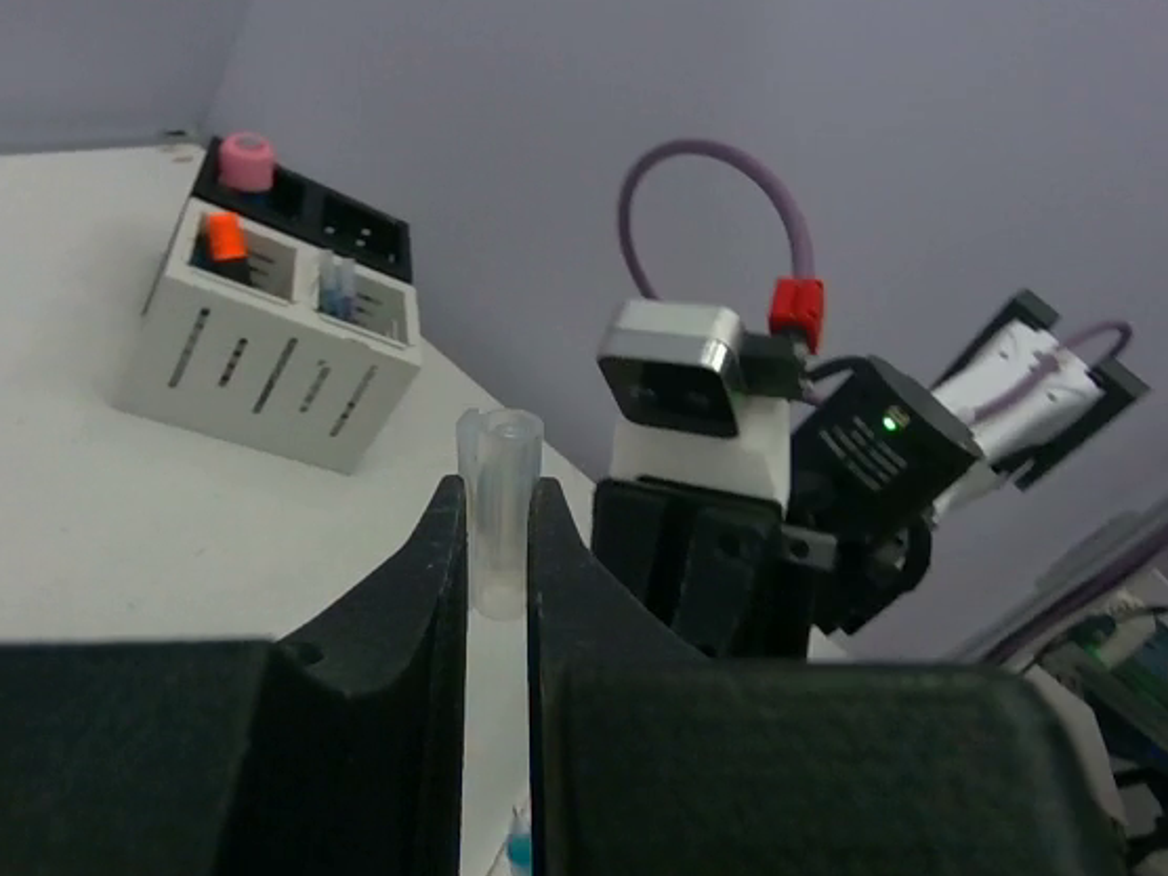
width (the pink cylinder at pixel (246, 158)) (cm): 4.3
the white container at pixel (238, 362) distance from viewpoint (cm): 58.7
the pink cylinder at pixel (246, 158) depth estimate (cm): 66.8
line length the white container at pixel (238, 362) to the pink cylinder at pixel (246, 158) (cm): 19.0
